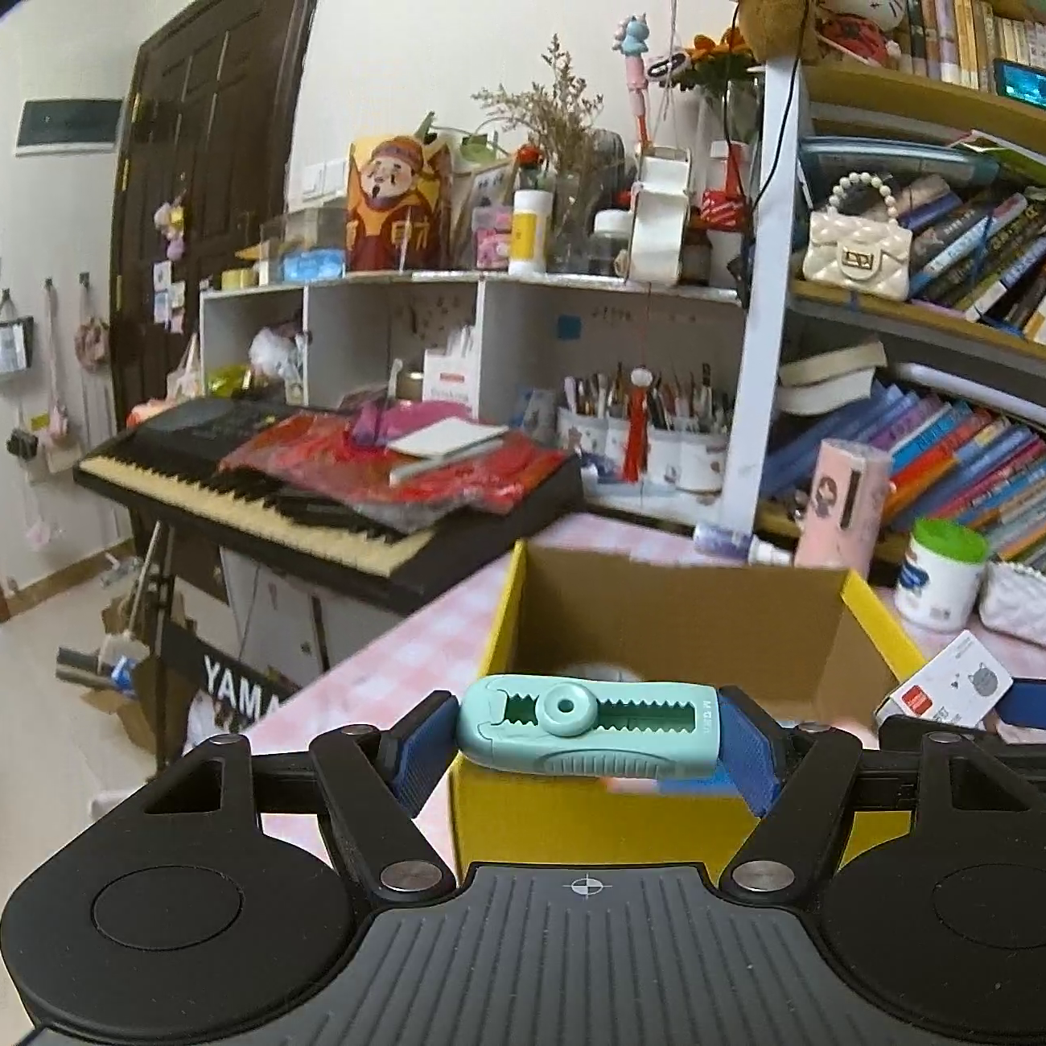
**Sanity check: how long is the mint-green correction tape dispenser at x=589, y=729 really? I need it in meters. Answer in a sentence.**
The estimate for the length of the mint-green correction tape dispenser at x=589, y=729 is 0.06 meters.

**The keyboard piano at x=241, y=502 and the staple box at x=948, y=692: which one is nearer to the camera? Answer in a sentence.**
In the comparison between the keyboard piano at x=241, y=502 and the staple box at x=948, y=692, the closer to the camera is the staple box.

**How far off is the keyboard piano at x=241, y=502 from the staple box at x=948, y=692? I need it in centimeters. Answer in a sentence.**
The actual distance between the staple box at x=948, y=692 and the keyboard piano at x=241, y=502 is close to 79 centimeters.

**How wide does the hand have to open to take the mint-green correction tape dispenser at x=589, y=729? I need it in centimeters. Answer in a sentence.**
The width across the mint-green correction tape dispenser at x=589, y=729 works out to 2 centimeters.

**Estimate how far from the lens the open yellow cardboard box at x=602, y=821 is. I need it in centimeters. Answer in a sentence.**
Relative to the camera, the open yellow cardboard box at x=602, y=821 sits at a depth of 21 centimeters.

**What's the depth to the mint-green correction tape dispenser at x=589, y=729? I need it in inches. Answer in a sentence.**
In camera coordinates, the mint-green correction tape dispenser at x=589, y=729 has a depth of 5 inches.

